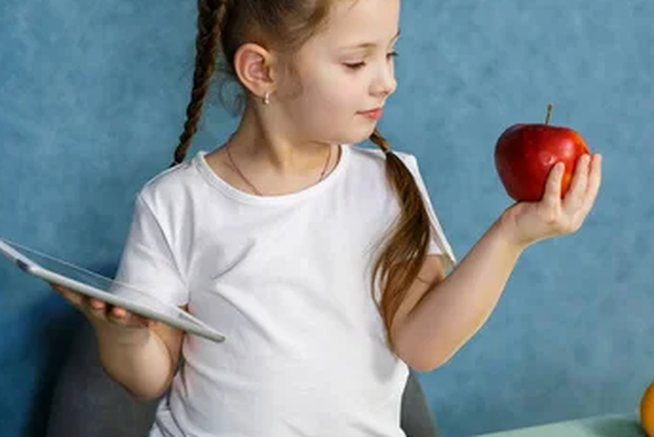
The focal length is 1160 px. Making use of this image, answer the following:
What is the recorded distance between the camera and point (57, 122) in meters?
1.82

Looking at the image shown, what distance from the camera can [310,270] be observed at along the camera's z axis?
1.49 m

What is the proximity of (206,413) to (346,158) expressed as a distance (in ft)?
1.25

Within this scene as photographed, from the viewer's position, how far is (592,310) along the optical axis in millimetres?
2333

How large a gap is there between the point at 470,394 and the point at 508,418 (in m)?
0.12

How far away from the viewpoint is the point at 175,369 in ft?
5.22

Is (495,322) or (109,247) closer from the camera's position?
(109,247)

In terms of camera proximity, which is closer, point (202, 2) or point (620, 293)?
point (202, 2)

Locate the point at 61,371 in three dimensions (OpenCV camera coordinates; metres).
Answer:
(-0.40, 0.23, 1.75)

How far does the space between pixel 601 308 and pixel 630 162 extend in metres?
0.30

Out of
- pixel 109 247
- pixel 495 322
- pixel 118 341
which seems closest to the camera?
pixel 118 341

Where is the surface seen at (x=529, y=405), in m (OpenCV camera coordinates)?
(0.40, 0.37, 2.33)

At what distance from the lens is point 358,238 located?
4.94 feet

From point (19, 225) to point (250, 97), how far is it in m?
0.52

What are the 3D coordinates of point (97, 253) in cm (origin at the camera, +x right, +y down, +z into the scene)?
(-37, 6, 188)

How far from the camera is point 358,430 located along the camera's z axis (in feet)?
4.95

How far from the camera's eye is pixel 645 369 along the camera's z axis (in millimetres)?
2427

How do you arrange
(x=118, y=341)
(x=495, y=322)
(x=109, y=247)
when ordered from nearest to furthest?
(x=118, y=341) < (x=109, y=247) < (x=495, y=322)

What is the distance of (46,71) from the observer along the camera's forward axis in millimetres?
1794

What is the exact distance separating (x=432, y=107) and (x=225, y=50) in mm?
643

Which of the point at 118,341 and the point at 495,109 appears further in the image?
the point at 495,109

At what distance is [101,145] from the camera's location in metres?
1.85

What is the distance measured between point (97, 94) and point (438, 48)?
0.62 metres
